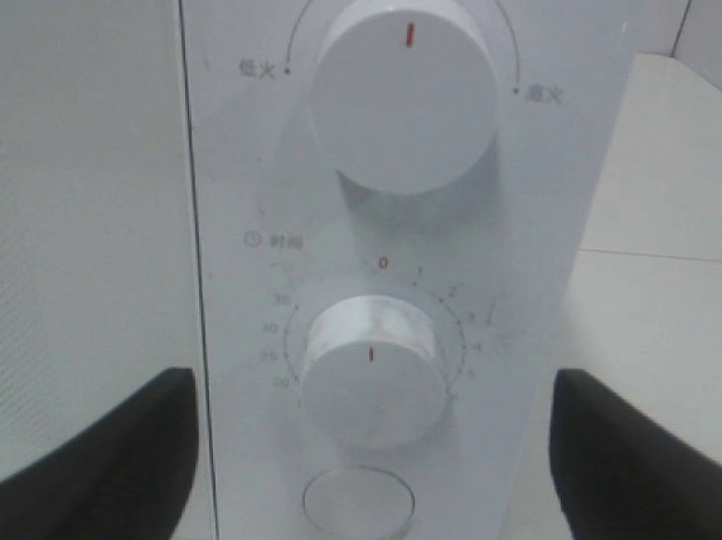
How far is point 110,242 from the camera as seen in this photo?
158mm

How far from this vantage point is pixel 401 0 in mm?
114

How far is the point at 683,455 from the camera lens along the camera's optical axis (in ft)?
0.290

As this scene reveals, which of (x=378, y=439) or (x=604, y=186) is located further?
(x=604, y=186)

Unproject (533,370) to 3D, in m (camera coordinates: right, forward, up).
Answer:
(0.047, 0.172, -0.028)

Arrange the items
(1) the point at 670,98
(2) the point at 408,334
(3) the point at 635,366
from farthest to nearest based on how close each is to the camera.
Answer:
(1) the point at 670,98
(3) the point at 635,366
(2) the point at 408,334

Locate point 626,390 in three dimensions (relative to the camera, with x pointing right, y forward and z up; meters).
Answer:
(0.138, 0.327, -0.062)

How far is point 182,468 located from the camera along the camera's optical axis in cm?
11.0

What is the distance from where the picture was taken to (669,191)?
0.548 metres

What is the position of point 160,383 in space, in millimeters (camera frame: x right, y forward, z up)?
(-34, 108, -19)

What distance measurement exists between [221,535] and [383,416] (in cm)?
9.3

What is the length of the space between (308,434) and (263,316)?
0.144 feet

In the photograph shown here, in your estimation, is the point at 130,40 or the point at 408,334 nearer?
the point at 130,40

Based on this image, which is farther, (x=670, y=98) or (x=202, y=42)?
(x=670, y=98)

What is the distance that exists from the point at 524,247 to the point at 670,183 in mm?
482

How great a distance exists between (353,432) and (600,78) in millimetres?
103

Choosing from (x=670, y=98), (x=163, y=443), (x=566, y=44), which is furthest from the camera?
(x=670, y=98)

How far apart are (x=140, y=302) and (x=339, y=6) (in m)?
0.091

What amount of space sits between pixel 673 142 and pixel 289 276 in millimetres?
620

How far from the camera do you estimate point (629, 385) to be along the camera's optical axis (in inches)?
13.02

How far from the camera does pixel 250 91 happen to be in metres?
0.135

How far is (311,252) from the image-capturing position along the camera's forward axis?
0.511 feet

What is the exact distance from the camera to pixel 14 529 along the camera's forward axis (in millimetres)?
68
